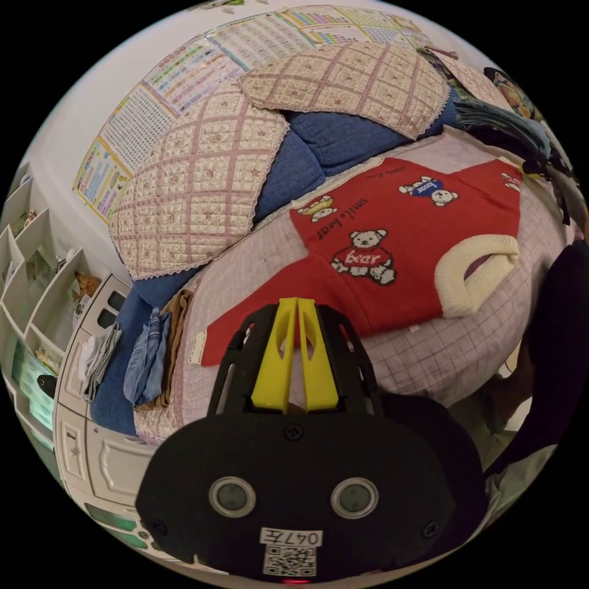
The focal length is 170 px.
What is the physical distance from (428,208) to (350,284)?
0.25 m

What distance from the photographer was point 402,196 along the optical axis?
1.060 feet

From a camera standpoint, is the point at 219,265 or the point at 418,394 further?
the point at 219,265

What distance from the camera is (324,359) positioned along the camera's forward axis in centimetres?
7.8

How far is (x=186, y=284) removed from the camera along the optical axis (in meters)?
0.77

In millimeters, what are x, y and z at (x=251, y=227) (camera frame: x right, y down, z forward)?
(-179, -282, 644)

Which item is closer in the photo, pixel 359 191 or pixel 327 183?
pixel 359 191

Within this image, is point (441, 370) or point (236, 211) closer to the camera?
point (441, 370)

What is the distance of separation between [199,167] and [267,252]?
49.6cm

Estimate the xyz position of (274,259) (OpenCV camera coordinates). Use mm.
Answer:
(-57, -102, 448)

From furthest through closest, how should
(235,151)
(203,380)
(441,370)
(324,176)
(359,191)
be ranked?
(324,176) > (235,151) > (359,191) > (203,380) > (441,370)

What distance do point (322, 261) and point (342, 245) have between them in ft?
0.19

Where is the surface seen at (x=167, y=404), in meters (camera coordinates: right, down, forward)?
(-0.402, 0.332, 0.386)

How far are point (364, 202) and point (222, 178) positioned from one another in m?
0.53

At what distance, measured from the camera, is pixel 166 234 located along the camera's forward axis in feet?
2.03

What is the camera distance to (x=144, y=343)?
0.46m

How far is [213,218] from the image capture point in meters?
0.60

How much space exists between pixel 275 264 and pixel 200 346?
0.29m

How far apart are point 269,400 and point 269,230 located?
0.59 m

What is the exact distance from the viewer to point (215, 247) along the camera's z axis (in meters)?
0.67

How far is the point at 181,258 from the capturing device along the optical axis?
667 millimetres

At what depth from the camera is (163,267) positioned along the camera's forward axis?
677mm

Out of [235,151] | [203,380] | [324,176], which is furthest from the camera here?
[324,176]
